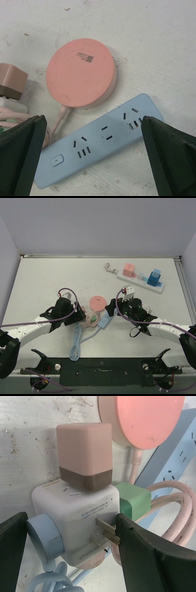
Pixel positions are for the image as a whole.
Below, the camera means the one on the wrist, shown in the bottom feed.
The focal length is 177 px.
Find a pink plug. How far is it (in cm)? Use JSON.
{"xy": [84, 453], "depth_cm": 11.4}
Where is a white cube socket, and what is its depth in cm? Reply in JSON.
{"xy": [73, 510], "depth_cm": 11.9}
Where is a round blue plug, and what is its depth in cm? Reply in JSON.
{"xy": [42, 535], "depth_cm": 12.1}
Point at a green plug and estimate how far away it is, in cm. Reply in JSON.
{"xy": [132, 502], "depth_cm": 16.0}
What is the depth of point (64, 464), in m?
0.134
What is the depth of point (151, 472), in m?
0.224
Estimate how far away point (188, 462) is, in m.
0.239
